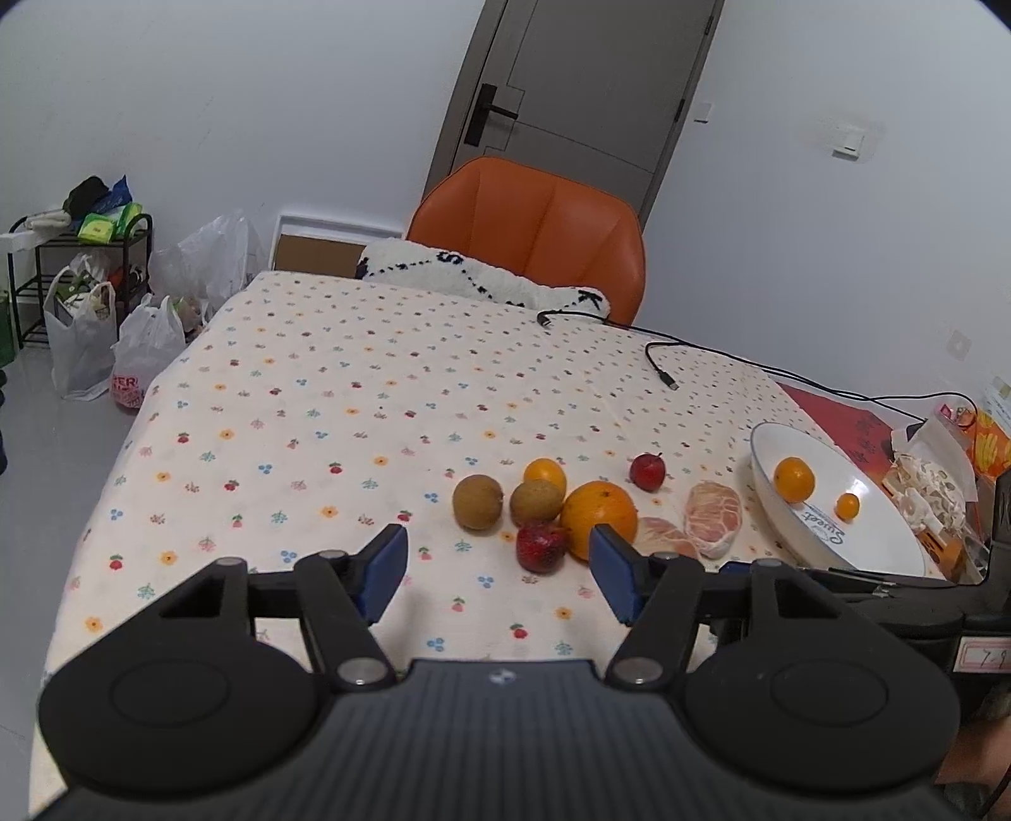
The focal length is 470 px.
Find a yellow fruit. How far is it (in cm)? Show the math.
Location: (544, 474)
Edges: (528, 464), (567, 484)
Size in pixels = √((567 - 528)² + (484 - 464)²) = 44 px
Real size ≈ 2.5 cm
Depth = focal length · real size / size in pixels = 470 · 2.5 / 44 = 26.7 cm
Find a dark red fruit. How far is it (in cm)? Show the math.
Location: (541, 547)
Edges: (515, 548), (566, 548)
Size in pixels = 566 - 515 = 51 px
Real size ≈ 2.5 cm
Depth = focal length · real size / size in pixels = 470 · 2.5 / 51 = 23.0 cm
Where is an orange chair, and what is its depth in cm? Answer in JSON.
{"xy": [531, 234], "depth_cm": 93.5}
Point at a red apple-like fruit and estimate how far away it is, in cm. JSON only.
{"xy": [646, 471], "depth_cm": 30.5}
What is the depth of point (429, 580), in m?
0.201
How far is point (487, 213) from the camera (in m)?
0.901
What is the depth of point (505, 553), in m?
0.228
